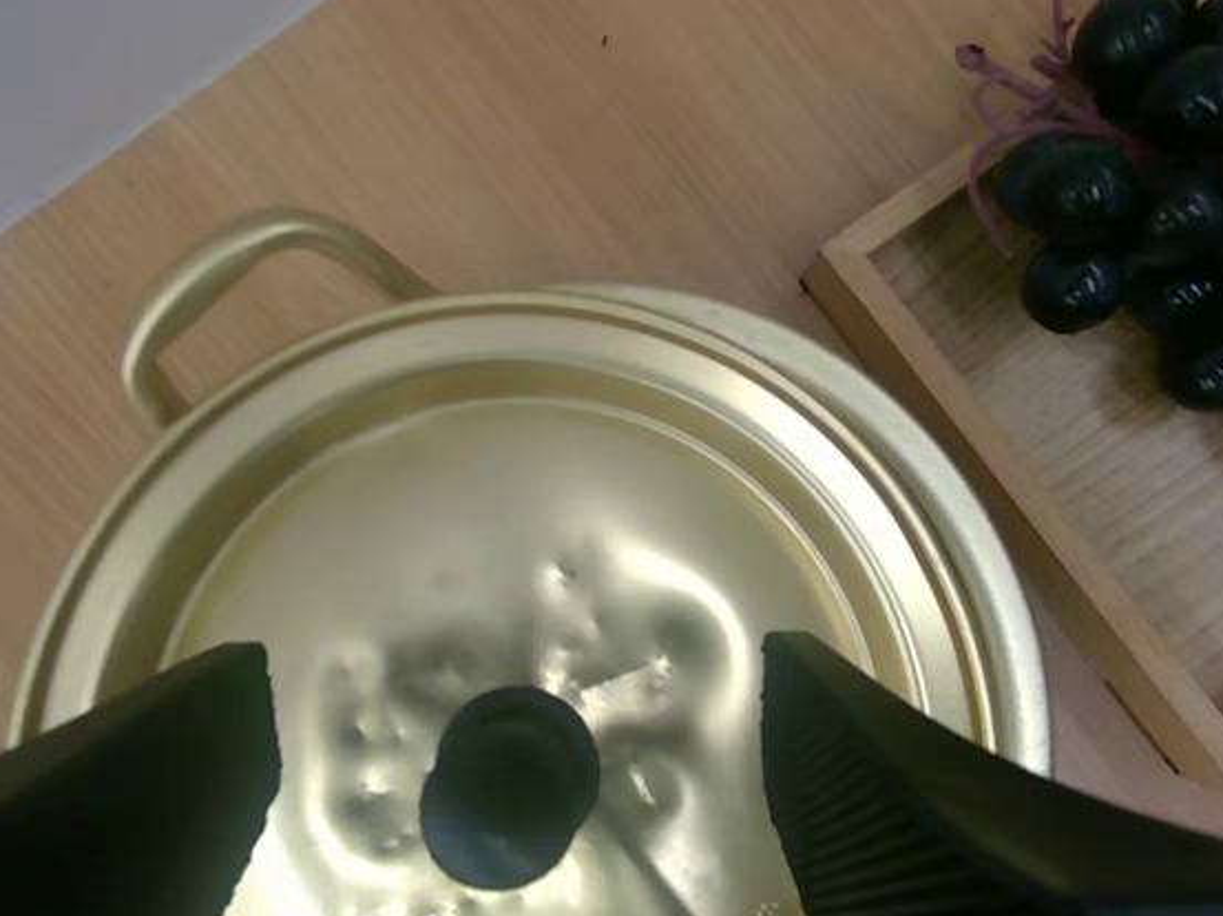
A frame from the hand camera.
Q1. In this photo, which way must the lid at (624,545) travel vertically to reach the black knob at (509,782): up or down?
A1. down

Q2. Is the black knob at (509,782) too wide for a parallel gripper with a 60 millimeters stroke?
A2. Nope

